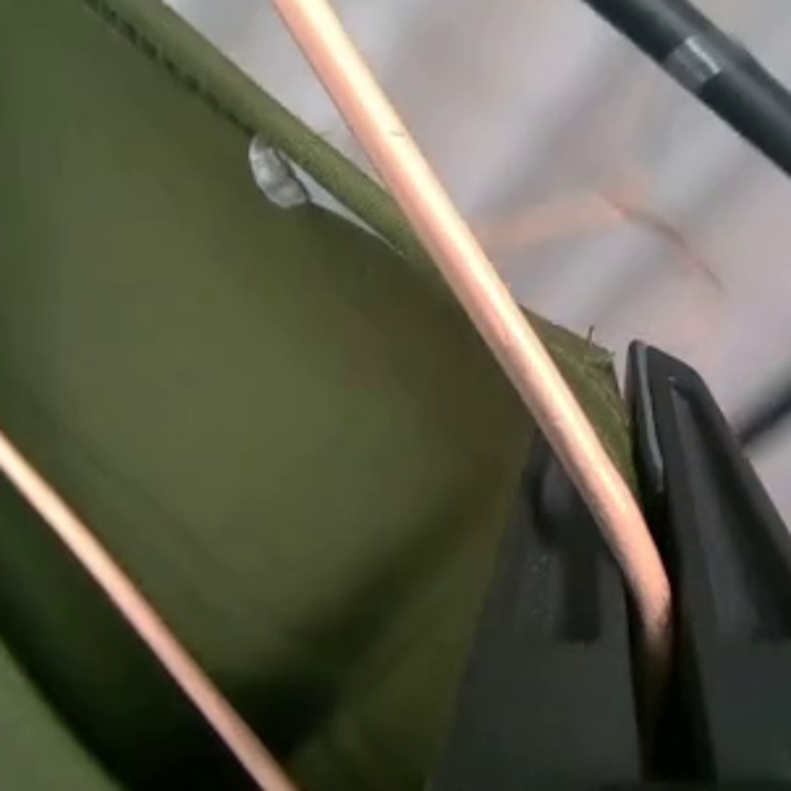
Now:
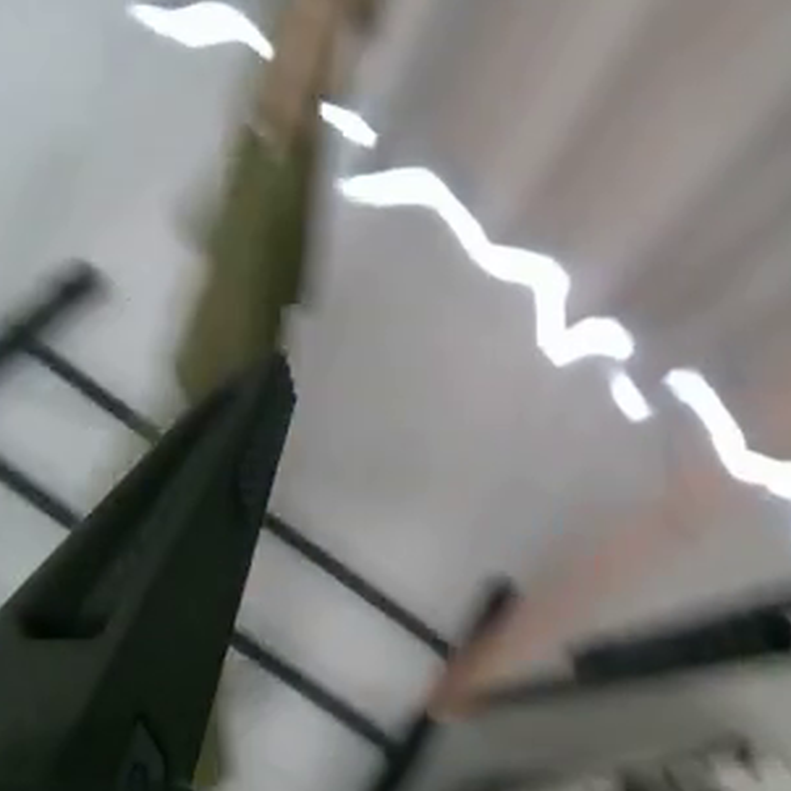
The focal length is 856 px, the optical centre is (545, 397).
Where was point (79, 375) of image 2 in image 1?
out of view
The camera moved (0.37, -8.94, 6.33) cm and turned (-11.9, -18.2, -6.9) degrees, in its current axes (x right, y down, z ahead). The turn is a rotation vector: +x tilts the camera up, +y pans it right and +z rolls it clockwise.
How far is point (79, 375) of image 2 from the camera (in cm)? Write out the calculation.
Match in image 1: out of view, so can't triangulate
Depth ≈ 110.2 cm
